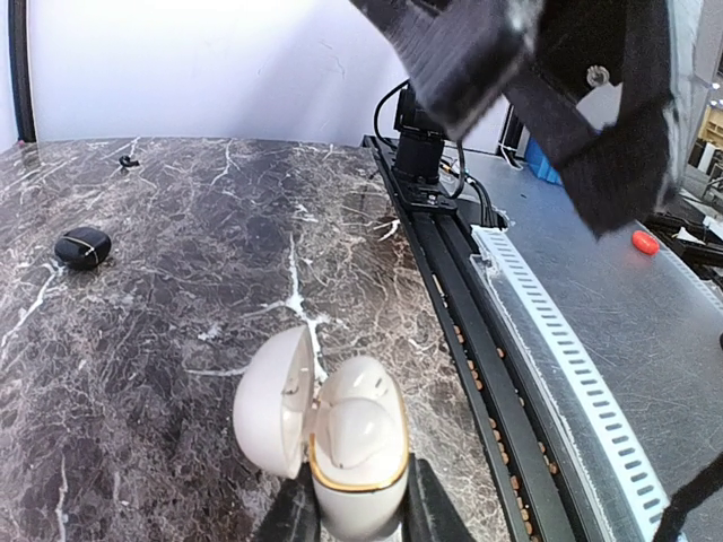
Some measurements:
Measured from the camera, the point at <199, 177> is 18 in away.
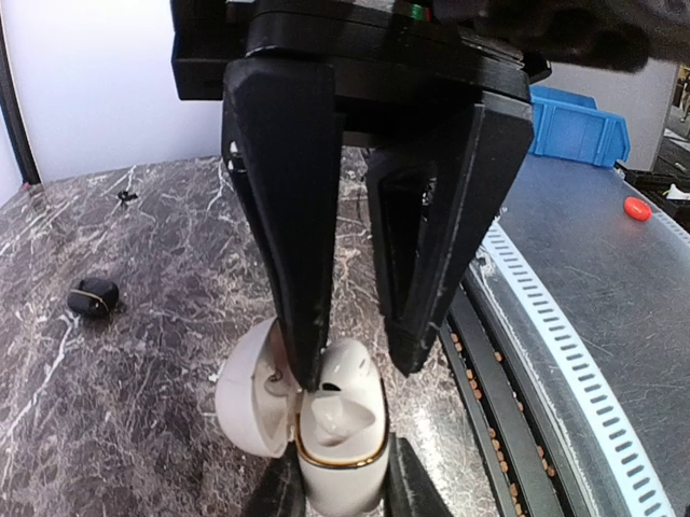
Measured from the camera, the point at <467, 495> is 7 in away.
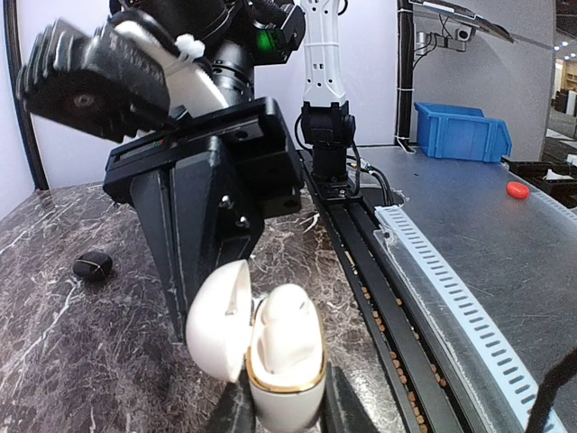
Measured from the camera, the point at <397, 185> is 21 in away.
